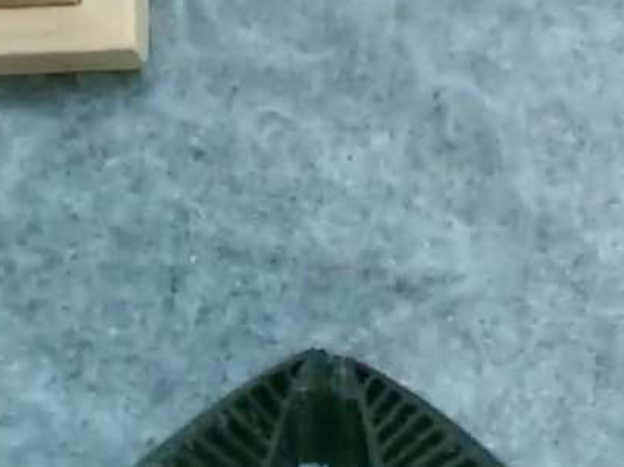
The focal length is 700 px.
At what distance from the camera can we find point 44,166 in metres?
0.144

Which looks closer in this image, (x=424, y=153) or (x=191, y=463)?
(x=191, y=463)

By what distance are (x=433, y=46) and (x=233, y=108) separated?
0.142 ft

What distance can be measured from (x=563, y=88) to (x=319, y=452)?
0.290 feet

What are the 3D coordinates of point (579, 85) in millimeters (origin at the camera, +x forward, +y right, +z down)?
(144, 56, -31)

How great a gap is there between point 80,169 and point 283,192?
0.131 feet

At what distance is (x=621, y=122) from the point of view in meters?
0.142

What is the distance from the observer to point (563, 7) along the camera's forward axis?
14.6 centimetres

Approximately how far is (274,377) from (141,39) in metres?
0.071

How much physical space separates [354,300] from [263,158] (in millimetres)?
34

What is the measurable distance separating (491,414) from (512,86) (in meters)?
0.067

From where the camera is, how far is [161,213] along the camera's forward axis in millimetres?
142

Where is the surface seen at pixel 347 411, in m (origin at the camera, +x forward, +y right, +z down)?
(0.112, 0.006, 0.028)

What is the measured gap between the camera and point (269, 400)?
0.366 ft

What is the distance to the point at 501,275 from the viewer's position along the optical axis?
13.8 centimetres

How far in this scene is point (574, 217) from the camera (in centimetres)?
14.0

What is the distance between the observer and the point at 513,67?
14.5cm

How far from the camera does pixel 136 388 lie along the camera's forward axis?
0.449 ft

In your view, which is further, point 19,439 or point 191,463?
point 19,439

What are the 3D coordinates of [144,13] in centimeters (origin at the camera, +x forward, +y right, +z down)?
(14.4, -3.3, -4.4)

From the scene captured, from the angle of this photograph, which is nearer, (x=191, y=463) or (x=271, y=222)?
(x=191, y=463)
